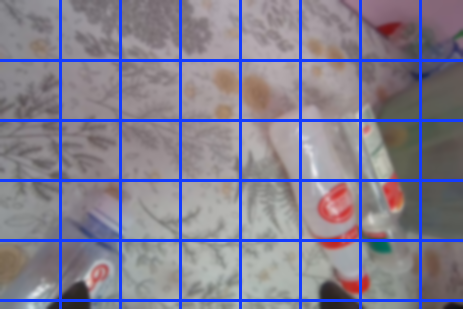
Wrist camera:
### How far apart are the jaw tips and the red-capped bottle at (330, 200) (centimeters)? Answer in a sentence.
Distance from the claw tips to the red-capped bottle at (330, 200) is estimated at 19.7 centimeters.

